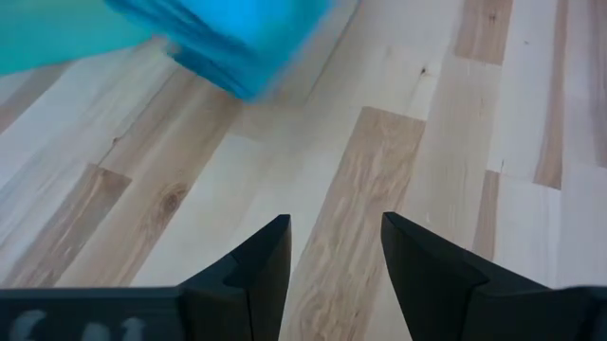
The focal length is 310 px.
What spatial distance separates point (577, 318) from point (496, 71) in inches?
9.97

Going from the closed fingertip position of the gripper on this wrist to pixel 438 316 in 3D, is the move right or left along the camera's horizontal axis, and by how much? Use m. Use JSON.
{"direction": "right", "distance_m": 0.020}

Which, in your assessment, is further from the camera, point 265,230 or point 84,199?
point 84,199

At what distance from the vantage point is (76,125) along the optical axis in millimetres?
241

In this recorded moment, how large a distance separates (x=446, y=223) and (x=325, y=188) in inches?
2.98

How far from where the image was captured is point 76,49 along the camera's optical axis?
274 millimetres

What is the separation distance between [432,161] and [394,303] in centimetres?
9.5

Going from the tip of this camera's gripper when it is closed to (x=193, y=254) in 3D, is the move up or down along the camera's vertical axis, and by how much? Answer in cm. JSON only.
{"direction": "down", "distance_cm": 3.0}

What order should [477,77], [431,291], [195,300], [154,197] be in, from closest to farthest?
[195,300] < [431,291] < [154,197] < [477,77]

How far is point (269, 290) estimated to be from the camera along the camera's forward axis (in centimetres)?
7.2

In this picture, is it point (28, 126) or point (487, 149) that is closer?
point (487, 149)

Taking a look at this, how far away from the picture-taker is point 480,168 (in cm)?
19.9

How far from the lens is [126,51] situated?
28.2 centimetres

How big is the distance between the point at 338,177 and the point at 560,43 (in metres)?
0.22

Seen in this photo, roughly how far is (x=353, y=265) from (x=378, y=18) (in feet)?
0.74

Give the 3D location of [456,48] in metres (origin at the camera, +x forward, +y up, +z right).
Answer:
(0.254, 0.104, 0.126)

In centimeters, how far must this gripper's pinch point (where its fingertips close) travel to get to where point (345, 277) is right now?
7.5

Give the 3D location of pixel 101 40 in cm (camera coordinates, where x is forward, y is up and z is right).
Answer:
(27.4, 12.0, -18.5)

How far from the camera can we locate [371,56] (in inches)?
10.09

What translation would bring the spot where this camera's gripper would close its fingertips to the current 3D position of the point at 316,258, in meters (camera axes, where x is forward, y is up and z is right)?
(0.069, -0.030, -0.004)

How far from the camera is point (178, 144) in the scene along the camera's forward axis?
22.5cm

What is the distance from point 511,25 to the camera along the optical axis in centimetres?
26.4

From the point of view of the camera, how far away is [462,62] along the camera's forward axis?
24.6 cm

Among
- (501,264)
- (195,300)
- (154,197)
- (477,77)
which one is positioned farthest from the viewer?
(477,77)

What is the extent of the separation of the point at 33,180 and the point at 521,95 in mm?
362

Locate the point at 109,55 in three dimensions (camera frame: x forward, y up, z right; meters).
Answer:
(0.281, 0.109, -0.182)
